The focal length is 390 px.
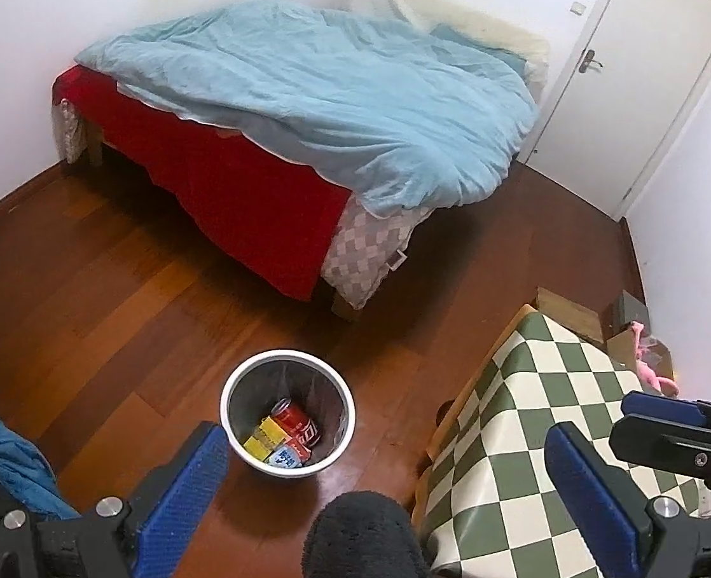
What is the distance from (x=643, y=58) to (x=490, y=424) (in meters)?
2.598

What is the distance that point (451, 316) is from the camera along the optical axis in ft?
4.206

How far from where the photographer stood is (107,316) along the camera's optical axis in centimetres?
95.9

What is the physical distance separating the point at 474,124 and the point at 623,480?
1.285m

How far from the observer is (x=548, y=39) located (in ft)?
6.337

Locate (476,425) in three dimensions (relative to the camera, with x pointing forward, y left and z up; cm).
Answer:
(62.5, -20.7, -23.6)

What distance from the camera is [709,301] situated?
1086 millimetres

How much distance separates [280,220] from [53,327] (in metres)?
0.746

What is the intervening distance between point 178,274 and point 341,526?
0.967 metres

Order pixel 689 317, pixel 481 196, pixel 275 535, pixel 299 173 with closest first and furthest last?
pixel 275 535 < pixel 299 173 < pixel 481 196 < pixel 689 317

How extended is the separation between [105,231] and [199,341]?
611mm

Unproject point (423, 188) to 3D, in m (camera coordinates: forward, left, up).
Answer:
(0.715, -0.126, 0.191)

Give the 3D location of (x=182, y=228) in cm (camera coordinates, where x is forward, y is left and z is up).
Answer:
(126.5, 60.6, 21.6)

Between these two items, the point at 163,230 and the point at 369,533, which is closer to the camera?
the point at 369,533

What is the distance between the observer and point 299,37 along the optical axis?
1444 millimetres

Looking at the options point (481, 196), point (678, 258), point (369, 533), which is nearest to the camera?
point (369, 533)

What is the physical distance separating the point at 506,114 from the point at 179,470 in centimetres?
185.5

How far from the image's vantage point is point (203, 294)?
1.102 meters

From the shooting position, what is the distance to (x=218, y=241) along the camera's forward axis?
1106 millimetres

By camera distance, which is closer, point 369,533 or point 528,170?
point 369,533

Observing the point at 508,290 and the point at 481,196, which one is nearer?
the point at 481,196

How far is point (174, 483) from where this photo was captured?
2.85 inches

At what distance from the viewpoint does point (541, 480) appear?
485 millimetres
